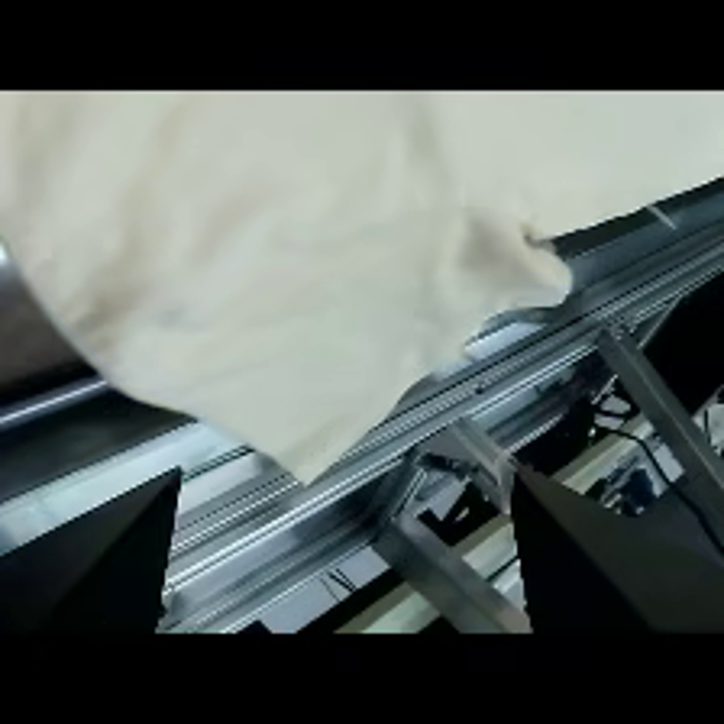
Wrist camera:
true distance the spot at [195, 395] to the spot at [602, 366] = 478 mm.
shallower of the spot at [667, 237] and the spot at [395, 350] = The spot at [395, 350].
farther item, the spot at [195, 395] vs the spot at [677, 189] = The spot at [677, 189].
the spot at [467, 593] z-depth = 485 mm.
the spot at [602, 366] vs the spot at [179, 253] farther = The spot at [602, 366].
line length the spot at [667, 237] to the spot at [467, 593] = 295 mm.
